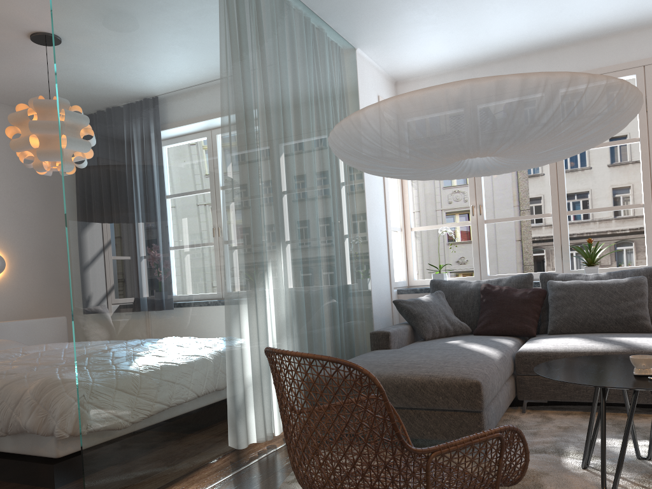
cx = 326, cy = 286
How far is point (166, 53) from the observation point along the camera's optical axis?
8.27 feet

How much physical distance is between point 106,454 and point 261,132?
75.4 inches

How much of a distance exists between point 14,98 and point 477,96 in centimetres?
469

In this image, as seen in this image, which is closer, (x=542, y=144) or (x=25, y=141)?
(x=542, y=144)

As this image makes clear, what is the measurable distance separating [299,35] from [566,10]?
202cm

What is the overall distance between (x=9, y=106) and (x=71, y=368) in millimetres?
3558

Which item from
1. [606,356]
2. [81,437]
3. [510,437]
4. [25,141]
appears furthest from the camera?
[25,141]

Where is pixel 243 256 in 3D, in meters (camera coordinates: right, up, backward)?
(-0.44, 0.16, -2.97)

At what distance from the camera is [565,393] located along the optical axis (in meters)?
3.41

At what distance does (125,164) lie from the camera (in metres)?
2.26

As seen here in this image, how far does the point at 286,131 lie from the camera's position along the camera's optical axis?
346 centimetres

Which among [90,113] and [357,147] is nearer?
[90,113]

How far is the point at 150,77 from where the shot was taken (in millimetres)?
2420

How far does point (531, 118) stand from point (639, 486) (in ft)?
5.05

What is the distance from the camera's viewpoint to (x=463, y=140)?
7.72 feet

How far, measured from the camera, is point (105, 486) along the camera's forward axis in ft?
6.85

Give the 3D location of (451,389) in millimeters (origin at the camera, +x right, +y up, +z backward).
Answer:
(609, -499, -2727)

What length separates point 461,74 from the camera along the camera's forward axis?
16.8 feet

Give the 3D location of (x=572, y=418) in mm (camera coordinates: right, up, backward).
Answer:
(1475, -784, -3366)

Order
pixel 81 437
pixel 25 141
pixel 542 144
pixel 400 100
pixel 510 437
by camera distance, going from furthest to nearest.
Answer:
pixel 25 141 → pixel 542 144 → pixel 400 100 → pixel 81 437 → pixel 510 437

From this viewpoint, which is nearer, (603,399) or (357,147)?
(603,399)

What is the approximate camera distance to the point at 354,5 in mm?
3840

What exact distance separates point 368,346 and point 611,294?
1.79m
